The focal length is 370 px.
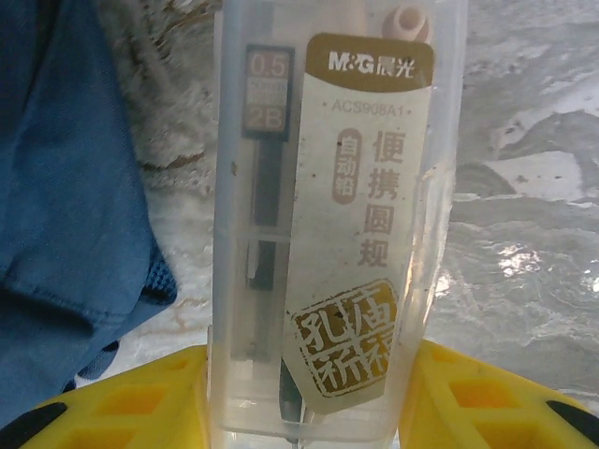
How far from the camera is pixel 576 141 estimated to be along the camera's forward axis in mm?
139

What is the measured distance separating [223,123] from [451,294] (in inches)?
5.33

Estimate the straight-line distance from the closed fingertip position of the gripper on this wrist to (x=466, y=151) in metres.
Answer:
0.108

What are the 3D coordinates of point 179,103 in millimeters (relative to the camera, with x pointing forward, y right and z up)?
(165, -55, 55)

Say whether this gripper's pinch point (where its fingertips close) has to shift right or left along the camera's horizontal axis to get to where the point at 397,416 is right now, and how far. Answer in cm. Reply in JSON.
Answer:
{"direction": "right", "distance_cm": 2.0}

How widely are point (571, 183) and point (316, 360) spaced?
131 millimetres

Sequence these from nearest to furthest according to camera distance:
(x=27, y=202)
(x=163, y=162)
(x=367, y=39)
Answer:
(x=367, y=39) → (x=27, y=202) → (x=163, y=162)

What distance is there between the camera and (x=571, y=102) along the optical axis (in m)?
0.135

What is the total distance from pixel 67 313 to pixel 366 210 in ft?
0.488

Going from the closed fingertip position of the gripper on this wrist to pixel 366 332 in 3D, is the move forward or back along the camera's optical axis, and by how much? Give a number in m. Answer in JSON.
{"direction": "back", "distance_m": 0.019}

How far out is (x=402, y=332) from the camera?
75 mm

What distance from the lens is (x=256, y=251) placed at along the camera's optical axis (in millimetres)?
73

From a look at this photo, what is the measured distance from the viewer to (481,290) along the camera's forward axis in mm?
161

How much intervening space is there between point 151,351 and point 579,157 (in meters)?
0.228

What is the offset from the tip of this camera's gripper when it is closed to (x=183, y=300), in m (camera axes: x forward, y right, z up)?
(0.101, -0.063, -0.005)

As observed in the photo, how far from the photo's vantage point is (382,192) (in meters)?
0.070

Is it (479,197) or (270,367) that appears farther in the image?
(479,197)

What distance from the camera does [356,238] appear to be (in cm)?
7.2

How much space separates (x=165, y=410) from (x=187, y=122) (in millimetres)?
133

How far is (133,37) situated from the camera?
0.160 m

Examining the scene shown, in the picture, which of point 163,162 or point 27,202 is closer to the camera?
point 27,202

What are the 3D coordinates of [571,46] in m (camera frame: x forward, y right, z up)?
(0.131, 0.098, 0.065)

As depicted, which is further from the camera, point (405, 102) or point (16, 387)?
point (16, 387)

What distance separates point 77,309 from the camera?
0.158m

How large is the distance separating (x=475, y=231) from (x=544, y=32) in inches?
3.06

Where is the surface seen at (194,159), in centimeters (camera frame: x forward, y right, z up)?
(17.1, -5.0, 3.1)

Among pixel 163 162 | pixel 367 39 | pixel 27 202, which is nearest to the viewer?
pixel 367 39
